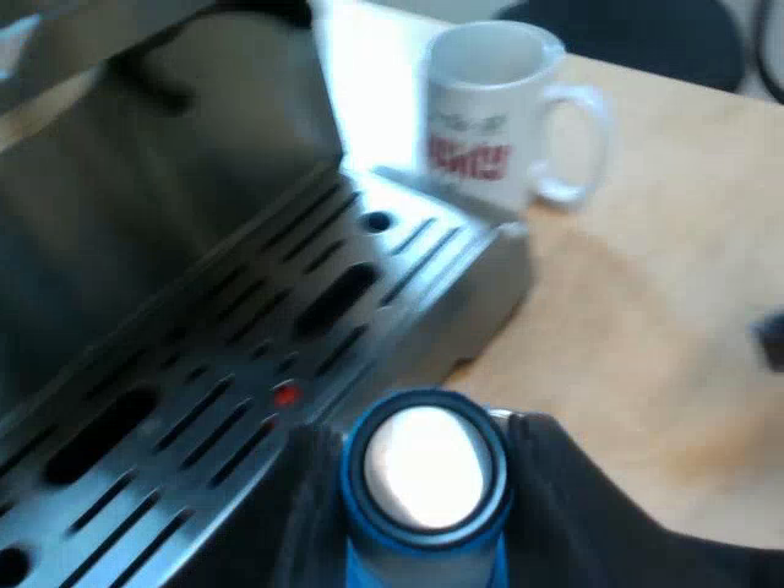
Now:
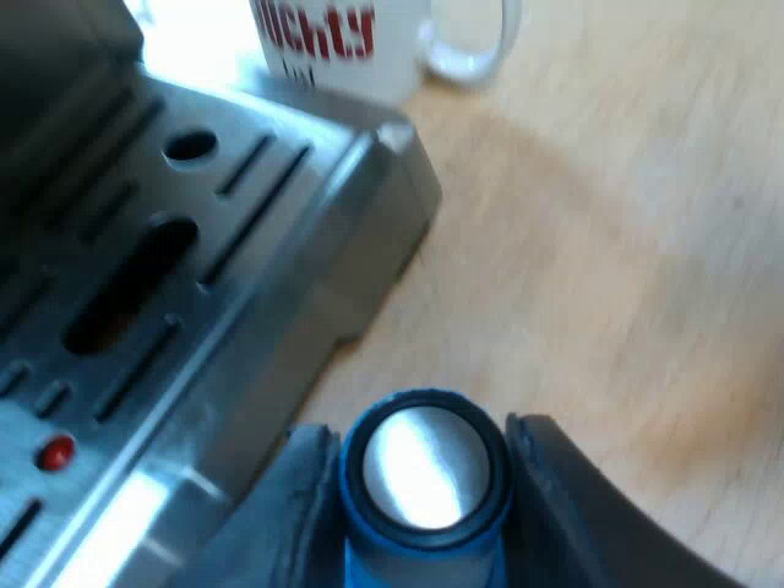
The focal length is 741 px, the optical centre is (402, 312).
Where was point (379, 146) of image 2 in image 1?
[502, 236]
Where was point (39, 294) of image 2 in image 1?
[279, 298]
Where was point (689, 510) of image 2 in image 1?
[689, 504]
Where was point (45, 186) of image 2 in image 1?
[284, 235]
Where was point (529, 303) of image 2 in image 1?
[592, 358]
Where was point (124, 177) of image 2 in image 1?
[335, 234]
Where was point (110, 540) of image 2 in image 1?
hidden
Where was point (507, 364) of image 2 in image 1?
[572, 396]
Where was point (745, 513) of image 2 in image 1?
[729, 512]
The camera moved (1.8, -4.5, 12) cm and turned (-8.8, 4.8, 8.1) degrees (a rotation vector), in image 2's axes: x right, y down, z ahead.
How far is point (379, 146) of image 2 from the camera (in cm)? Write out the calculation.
Same point in image 1: (502, 236)
Lens distortion: small
Without the rotation = (502, 236) rotated by (8.8, -4.8, -8.1) degrees = (421, 110)
Shift in x = 421 - 379 = 42 px
Pixels from centre = 421 - 402 = 19 px
Depth = (focal length × move right - pixels from centre × move ahead) / shift = (741 × 1.8 - 19 × 12) / 42 = (1333.8 - 228) / 42 = 1105.8 / 42 = 26.3 cm
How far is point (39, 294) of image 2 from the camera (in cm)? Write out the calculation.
Same point in image 1: (279, 298)
Lens distortion: small
Without the rotation = (279, 298) rotated by (8.8, -4.8, -8.1) degrees = (203, 205)
Shift in x = 203 - 39 = 164 px
Pixels from centre = 203 - 402 = -199 px
Depth = (focal length × move right - pixels from centre × move ahead) / shift = (741 × 1.8 - (-199) × 12) / 164 = (1333.8 - (-2388)) / 164 = 3721.8 / 164 = 22.7 cm
